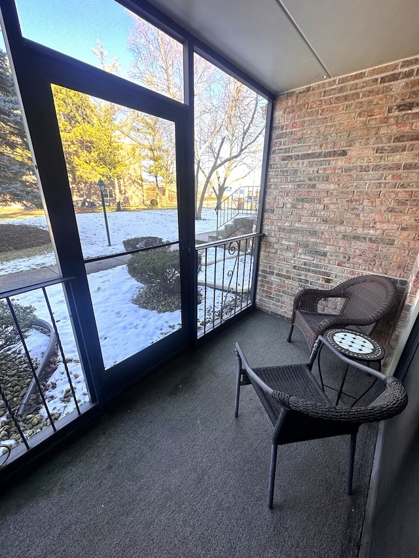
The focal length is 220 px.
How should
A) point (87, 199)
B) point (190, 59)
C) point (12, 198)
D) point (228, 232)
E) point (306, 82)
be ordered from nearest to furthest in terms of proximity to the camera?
1. point (12, 198)
2. point (87, 199)
3. point (190, 59)
4. point (306, 82)
5. point (228, 232)

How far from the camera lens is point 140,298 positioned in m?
1.80

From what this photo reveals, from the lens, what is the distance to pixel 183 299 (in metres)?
2.14

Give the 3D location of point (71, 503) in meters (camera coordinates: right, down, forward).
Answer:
(-0.71, 1.16, 1.16)

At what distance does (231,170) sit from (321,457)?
11.0 ft

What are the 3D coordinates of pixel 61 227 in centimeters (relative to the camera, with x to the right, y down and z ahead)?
(-79, -27, 119)

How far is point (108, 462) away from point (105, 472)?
6 centimetres

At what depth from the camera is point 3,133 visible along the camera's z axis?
0.95 m

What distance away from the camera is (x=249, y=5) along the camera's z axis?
1.27 m

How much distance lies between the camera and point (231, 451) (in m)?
1.42

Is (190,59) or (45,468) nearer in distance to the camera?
(45,468)

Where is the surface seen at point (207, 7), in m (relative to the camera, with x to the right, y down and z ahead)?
(-0.01, -1.57, 1.30)

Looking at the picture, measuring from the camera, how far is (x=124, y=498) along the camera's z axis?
1.19 metres

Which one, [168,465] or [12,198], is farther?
[168,465]

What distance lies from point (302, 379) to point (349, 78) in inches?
99.8

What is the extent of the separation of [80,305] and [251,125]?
305 centimetres

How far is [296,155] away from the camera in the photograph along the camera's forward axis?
7.82 ft

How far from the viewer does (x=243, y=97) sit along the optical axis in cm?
273

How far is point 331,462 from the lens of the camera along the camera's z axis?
137cm

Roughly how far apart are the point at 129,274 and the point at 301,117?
2.30m

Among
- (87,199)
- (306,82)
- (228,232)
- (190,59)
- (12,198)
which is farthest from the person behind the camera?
(228,232)

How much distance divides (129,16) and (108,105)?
0.53m
